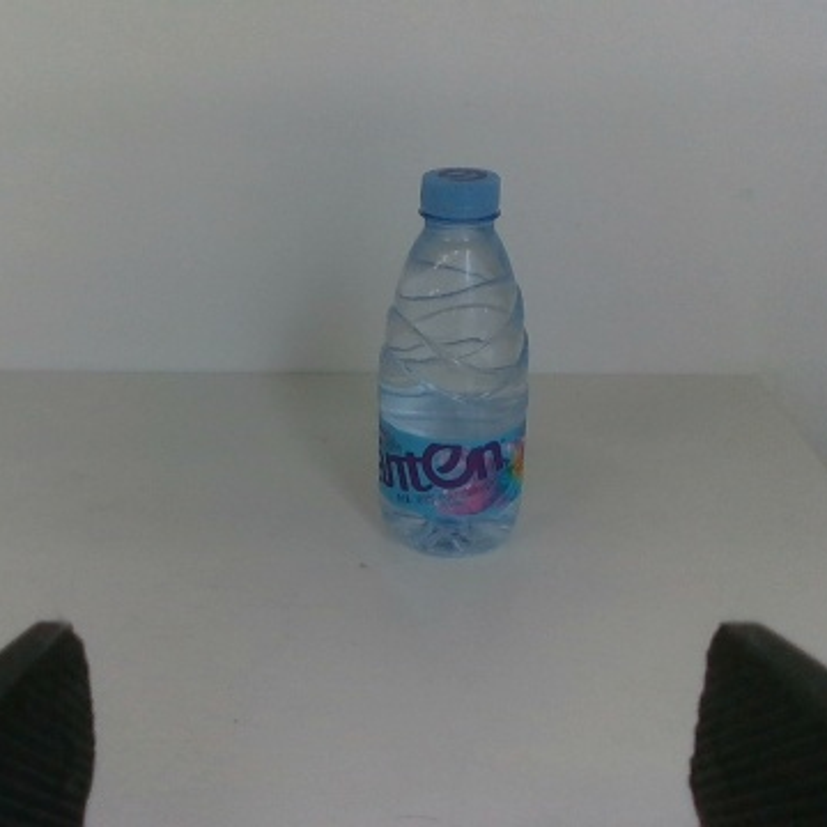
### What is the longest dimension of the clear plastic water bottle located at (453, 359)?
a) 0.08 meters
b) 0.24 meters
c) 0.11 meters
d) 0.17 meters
d

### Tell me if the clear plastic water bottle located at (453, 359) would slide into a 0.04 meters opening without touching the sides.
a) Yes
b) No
b

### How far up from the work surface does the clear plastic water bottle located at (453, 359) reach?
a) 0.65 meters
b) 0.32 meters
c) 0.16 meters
c

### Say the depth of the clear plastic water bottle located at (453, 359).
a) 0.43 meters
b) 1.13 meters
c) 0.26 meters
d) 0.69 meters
a

